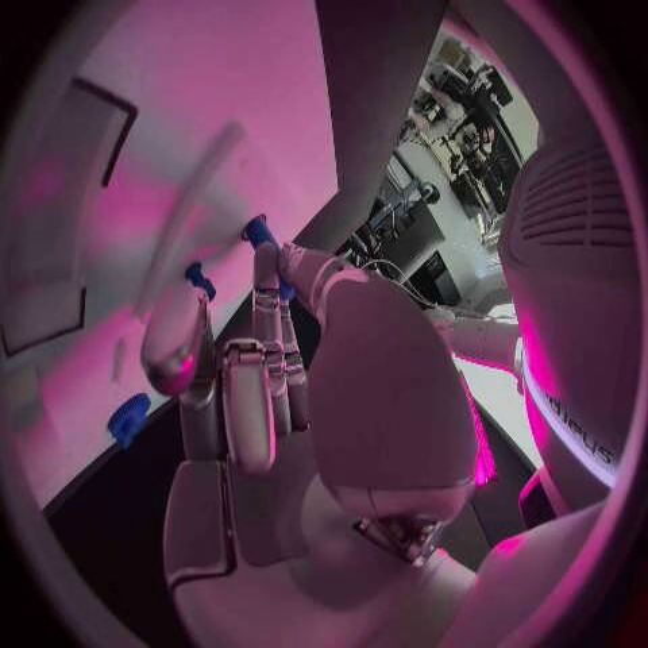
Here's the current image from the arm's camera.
the point at (192, 250) vs the point at (292, 235) farther: The point at (292, 235)
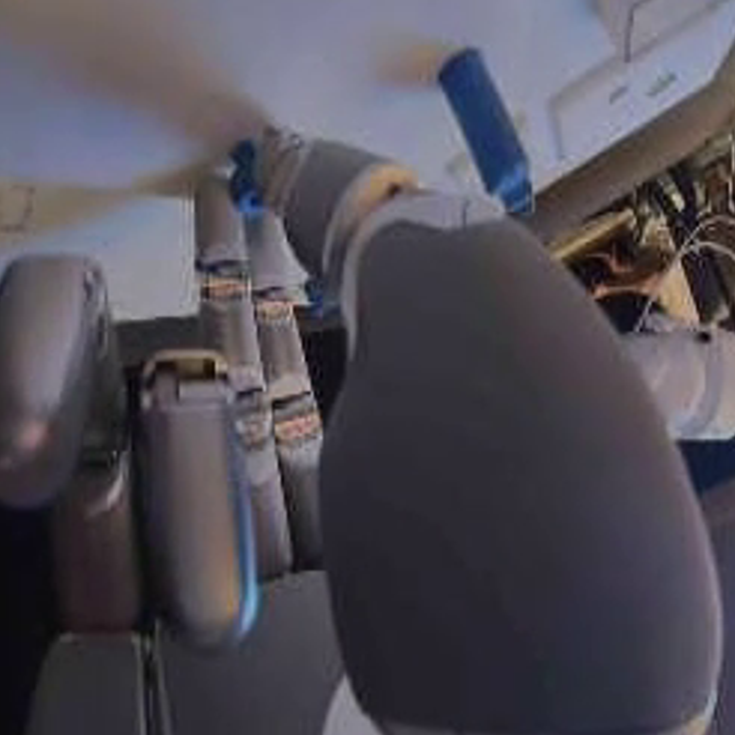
the point at (55, 168) vs the point at (524, 13) farther: The point at (524, 13)
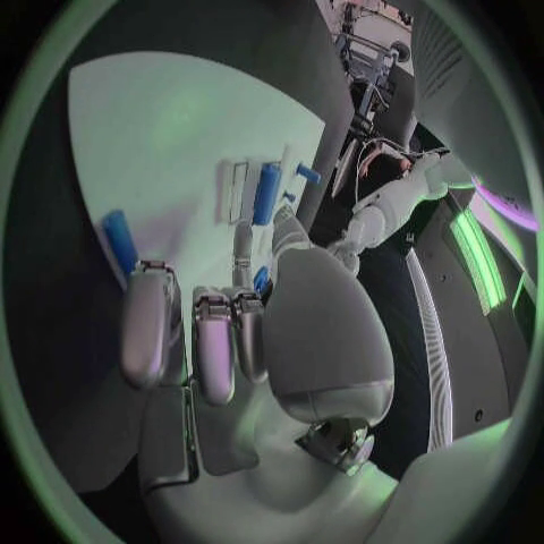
the point at (260, 160) vs the point at (338, 124) farther: The point at (338, 124)
